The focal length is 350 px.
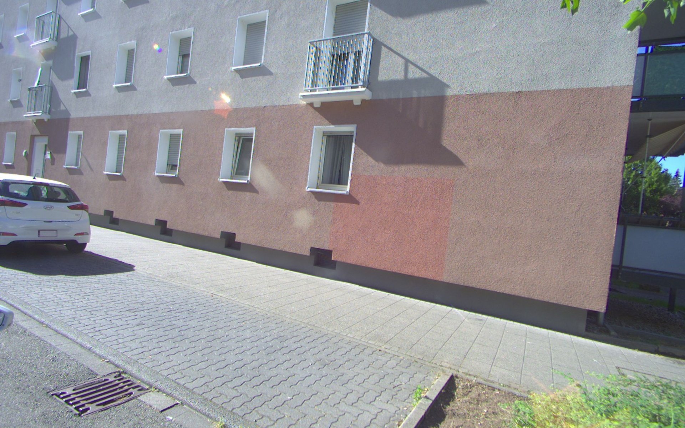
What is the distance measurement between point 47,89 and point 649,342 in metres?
21.1

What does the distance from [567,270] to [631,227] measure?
1.62 metres

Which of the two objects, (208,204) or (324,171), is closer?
(324,171)

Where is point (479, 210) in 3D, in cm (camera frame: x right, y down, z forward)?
(236, -21, 612)

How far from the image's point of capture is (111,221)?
1217 centimetres

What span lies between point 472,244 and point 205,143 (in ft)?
24.2

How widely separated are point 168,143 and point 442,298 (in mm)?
9232

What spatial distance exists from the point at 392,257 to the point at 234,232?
4264mm

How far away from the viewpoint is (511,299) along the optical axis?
598 centimetres

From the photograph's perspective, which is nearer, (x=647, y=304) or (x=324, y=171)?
(x=324, y=171)

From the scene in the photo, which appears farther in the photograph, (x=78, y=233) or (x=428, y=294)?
(x=78, y=233)

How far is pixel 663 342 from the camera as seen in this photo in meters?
5.49

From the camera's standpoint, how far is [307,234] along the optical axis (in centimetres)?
786

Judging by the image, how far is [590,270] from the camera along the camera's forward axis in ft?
17.5

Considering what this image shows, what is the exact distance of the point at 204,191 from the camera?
9.54m

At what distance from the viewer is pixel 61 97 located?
13.8m

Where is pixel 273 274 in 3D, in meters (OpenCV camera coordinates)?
(-1.53, 1.05, 7.64)

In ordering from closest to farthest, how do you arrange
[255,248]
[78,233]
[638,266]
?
[638,266], [78,233], [255,248]

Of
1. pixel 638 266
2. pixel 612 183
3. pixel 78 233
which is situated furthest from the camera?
pixel 78 233

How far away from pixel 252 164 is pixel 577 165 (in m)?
6.77

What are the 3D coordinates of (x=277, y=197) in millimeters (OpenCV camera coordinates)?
(-1578, -594, 8315)

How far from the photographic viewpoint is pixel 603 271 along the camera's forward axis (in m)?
5.25

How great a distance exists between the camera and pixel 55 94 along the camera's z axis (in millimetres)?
13971
